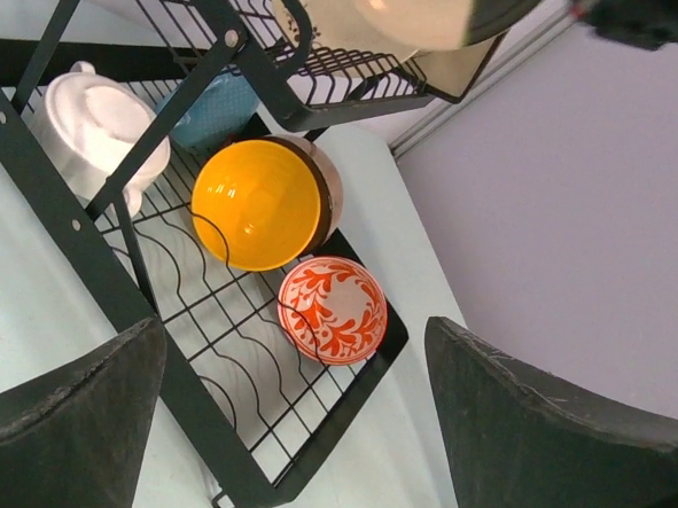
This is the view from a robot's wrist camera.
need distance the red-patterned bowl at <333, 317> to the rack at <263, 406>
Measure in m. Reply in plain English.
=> Measured in 3D, the distance from the red-patterned bowl at <333, 317> to the rack at <263, 406> is 0.134 m.
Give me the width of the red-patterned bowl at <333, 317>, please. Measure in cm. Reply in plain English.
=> The width across the red-patterned bowl at <333, 317> works out to 11.0 cm.
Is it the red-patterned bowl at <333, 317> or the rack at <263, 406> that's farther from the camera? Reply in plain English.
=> Of the red-patterned bowl at <333, 317> and the rack at <263, 406>, the more distant from the viewpoint is the red-patterned bowl.
